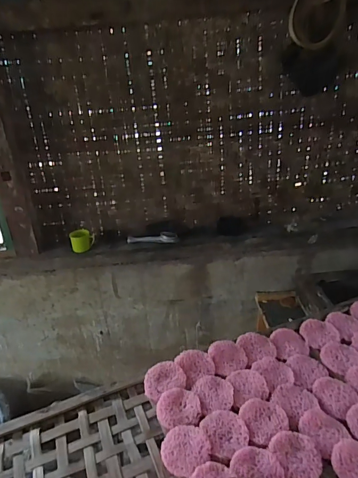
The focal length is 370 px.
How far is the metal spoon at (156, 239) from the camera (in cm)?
145.5
